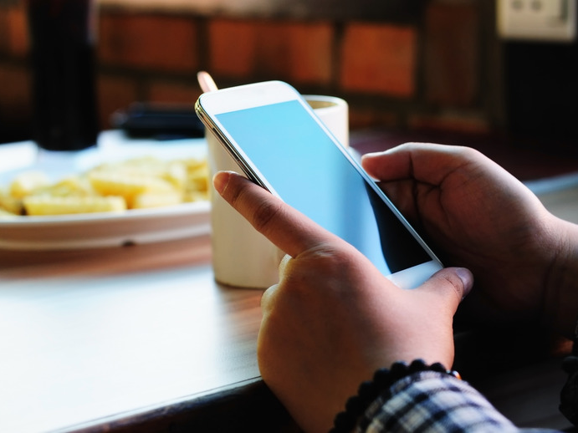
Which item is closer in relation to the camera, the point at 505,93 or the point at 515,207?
the point at 515,207

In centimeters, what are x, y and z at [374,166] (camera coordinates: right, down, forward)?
(7, -4, 63)

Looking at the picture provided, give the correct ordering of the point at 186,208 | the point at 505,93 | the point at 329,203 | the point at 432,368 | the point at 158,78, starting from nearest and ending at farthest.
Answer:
the point at 432,368, the point at 329,203, the point at 186,208, the point at 505,93, the point at 158,78

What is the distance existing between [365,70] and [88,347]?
0.98 metres

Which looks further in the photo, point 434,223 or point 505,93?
point 505,93

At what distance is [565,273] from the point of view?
0.58 metres

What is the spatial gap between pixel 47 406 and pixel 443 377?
22cm

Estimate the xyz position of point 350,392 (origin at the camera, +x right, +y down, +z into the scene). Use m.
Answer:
(0.03, 0.10, 0.43)

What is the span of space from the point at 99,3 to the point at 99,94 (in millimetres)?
233

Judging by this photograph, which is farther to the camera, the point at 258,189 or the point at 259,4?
the point at 259,4

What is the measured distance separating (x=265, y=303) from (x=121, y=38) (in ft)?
5.00

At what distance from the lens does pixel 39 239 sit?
0.71 meters

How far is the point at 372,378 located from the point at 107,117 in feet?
5.54

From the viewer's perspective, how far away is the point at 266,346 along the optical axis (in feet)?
1.52

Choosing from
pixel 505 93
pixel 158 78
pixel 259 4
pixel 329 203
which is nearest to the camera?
pixel 329 203

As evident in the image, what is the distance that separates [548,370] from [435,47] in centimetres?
76

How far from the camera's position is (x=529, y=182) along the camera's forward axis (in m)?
0.88

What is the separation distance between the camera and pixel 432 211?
23.9 inches

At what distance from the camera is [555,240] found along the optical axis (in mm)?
577

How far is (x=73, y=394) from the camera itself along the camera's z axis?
44 cm

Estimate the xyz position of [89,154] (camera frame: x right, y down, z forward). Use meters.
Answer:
(-0.27, -0.08, 1.04)

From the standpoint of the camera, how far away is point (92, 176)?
760mm

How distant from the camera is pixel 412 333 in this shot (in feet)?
1.47
